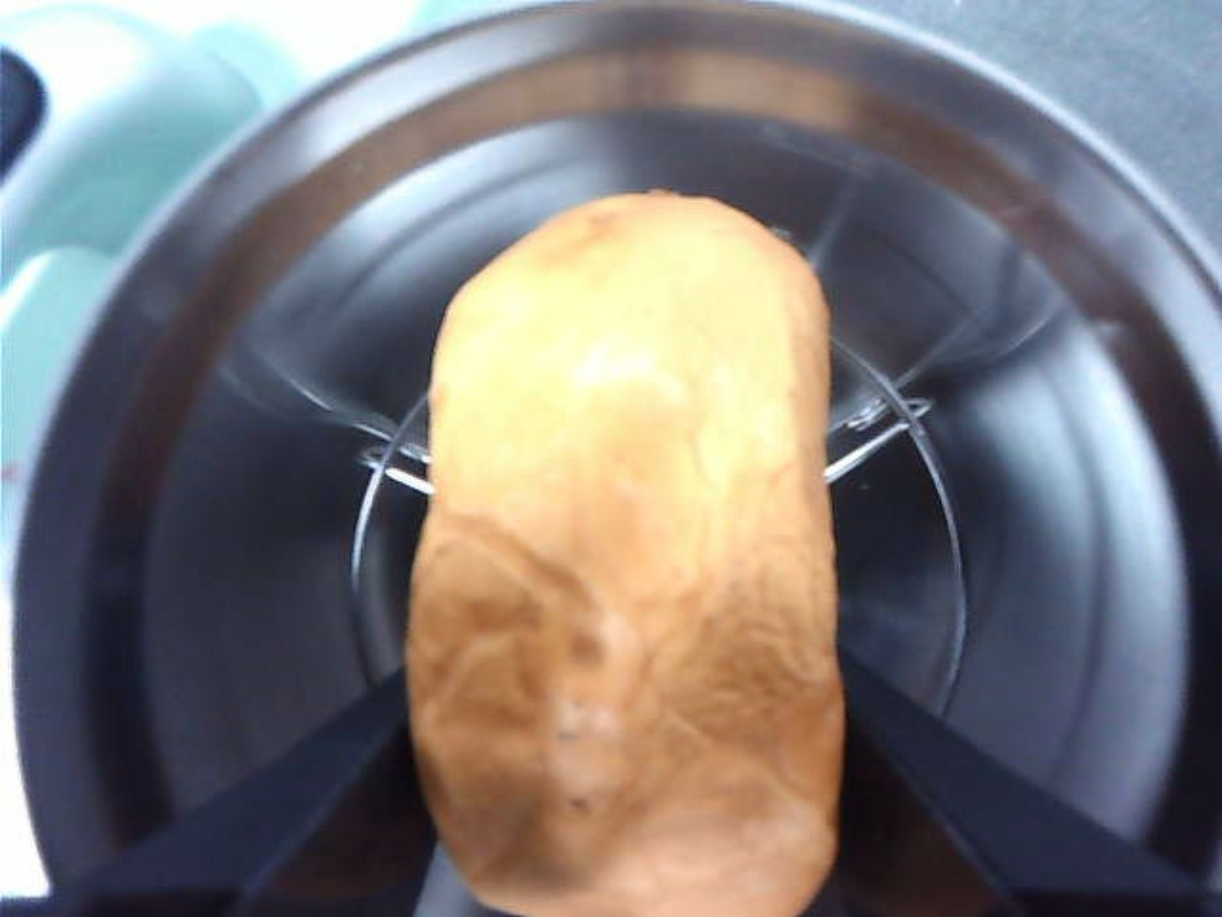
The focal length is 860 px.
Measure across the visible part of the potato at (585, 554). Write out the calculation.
Real size ≈ 4.3 cm
Endpoints: (417, 554), (835, 554)
Size in the image = 835 - 417 = 418 px
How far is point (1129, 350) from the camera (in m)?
0.13
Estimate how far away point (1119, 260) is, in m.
0.13
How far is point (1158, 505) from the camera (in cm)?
12.8
